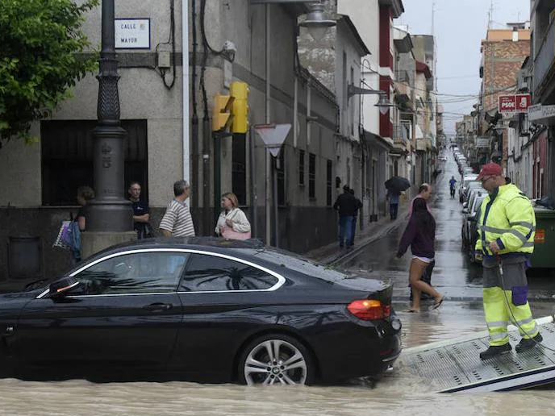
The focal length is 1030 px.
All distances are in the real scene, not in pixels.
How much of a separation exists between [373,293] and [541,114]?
2090cm

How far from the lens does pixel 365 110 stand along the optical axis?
46650 millimetres

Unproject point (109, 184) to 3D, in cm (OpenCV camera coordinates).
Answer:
(-193, -27, 1207)

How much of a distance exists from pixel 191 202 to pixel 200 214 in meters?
0.24

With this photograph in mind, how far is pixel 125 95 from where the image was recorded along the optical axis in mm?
17042

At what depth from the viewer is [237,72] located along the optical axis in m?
18.8

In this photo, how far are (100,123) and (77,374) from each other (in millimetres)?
4300

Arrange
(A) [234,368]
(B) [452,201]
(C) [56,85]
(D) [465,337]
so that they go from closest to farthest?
(A) [234,368] < (D) [465,337] < (C) [56,85] < (B) [452,201]

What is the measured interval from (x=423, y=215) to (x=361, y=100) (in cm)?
2889

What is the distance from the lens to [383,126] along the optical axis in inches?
2022

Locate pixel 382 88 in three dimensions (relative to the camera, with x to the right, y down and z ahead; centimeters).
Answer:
(529, -602, 5185)

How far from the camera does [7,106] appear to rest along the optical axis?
1478 centimetres

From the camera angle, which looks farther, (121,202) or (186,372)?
(121,202)

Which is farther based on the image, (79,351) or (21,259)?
(21,259)

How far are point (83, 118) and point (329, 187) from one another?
1500 centimetres

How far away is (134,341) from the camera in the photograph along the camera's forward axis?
8.36 metres

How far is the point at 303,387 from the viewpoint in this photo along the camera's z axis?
8.08 m

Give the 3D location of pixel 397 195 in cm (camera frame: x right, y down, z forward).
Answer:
(532, -56, 4569)

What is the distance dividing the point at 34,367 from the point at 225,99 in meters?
7.78

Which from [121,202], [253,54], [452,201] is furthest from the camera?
[452,201]

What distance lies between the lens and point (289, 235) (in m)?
22.9

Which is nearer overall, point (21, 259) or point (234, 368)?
point (234, 368)

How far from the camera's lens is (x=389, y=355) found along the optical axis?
8.24 meters
